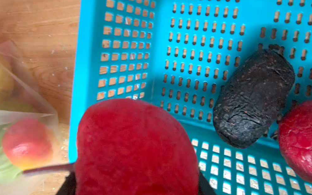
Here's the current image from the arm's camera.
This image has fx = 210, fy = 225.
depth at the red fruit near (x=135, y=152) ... 0.076 m
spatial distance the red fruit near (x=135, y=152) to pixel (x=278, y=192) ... 0.165 m
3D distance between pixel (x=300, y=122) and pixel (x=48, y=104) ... 0.310 m
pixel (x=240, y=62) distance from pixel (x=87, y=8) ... 0.161 m
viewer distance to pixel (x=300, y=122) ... 0.183 m
